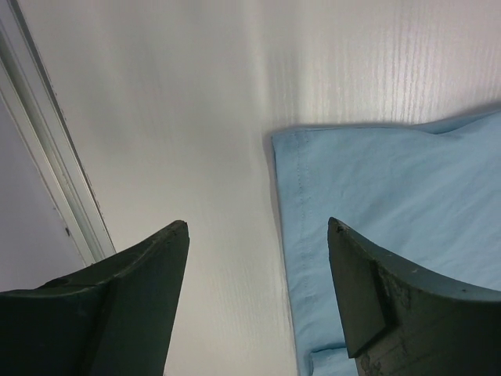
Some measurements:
<question>camera to the sky-blue cloth near (x=416, y=188) distance pls
In centimeters, please.</question>
<answer>approx. 21.6 cm</answer>
<question>lateral delta fingertips to the sky-blue cloth near (x=416, y=188)
In centimeters, please.</question>
<answer>11.4 cm right</answer>
